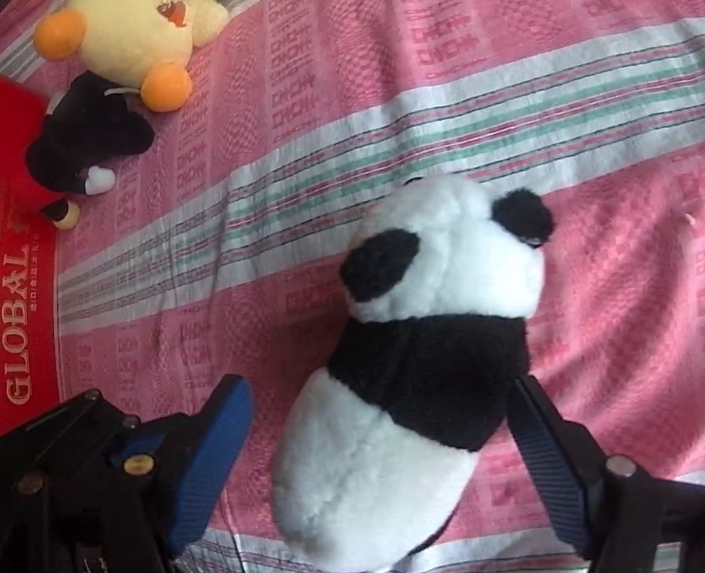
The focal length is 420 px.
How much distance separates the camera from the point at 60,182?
1.161ft

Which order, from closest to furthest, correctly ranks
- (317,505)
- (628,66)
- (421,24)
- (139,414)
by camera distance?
(317,505), (628,66), (421,24), (139,414)

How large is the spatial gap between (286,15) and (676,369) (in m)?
0.35

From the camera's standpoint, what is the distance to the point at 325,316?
0.748 ft

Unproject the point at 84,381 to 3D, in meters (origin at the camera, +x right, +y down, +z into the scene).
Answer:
(-0.302, 0.109, 0.390)

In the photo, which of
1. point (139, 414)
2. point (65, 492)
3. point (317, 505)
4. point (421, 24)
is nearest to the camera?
point (65, 492)

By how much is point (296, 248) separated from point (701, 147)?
22.9cm

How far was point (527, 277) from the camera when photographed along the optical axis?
0.412ft

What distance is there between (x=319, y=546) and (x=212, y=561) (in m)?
0.22

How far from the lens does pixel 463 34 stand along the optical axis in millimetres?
206

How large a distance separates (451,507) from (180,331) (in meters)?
0.24

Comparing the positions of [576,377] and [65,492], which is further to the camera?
[576,377]

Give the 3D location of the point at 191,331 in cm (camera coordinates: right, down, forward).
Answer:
(-11.8, 3.3, 28.8)

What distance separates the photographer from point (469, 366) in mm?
125

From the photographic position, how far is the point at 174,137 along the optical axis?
1.087 ft

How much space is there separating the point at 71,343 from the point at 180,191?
269 mm

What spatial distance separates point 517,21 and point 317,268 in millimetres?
189

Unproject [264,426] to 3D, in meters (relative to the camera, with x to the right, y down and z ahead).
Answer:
(-0.055, 0.087, 0.244)

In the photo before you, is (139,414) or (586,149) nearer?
(586,149)

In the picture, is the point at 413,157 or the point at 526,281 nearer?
the point at 526,281

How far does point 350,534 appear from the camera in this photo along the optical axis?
0.12m

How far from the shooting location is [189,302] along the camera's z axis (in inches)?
11.51

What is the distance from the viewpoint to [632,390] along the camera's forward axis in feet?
0.50
